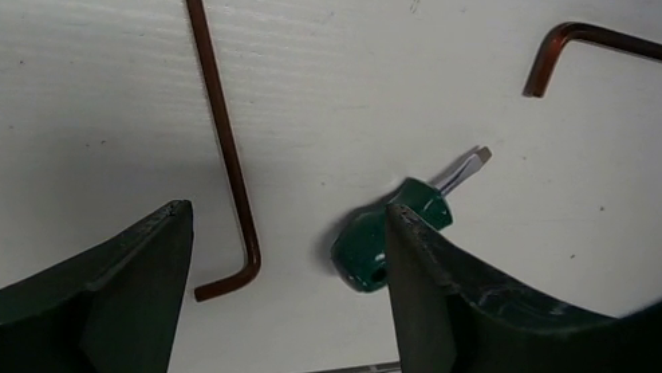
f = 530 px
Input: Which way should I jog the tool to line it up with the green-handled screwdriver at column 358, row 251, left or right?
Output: right
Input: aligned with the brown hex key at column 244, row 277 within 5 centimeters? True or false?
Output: False.
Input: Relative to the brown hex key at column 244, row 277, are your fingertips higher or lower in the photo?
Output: Higher.
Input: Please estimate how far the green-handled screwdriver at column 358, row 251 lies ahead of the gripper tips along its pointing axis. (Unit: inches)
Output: 1.4
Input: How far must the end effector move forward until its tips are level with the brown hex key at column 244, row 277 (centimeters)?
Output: 3.4
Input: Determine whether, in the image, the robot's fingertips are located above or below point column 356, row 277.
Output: Above.
